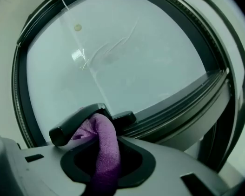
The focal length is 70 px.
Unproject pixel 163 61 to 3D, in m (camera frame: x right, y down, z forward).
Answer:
(0.116, -0.099, 0.175)

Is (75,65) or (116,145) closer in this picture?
(116,145)

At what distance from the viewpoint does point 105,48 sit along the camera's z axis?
0.175 m

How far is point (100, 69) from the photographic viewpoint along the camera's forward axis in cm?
17.9

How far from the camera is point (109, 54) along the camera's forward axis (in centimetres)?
17.6

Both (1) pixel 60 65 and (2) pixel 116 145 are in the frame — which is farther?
(1) pixel 60 65

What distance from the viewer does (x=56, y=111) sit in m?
0.188

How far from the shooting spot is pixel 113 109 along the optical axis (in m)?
0.182

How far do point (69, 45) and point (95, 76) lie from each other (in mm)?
170

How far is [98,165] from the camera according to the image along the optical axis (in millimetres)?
61

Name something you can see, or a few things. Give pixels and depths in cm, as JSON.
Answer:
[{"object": "cloth", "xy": [105, 142], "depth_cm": 7.8}]

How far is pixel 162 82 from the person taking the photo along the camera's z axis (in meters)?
0.176

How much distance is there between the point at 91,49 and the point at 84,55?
0.031 meters

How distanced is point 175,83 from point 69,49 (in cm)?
35.4

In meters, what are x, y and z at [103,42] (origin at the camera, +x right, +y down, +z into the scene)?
(-0.053, -0.168, 0.174)

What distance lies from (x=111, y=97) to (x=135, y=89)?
6.4cm

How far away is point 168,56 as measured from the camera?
0.174 metres
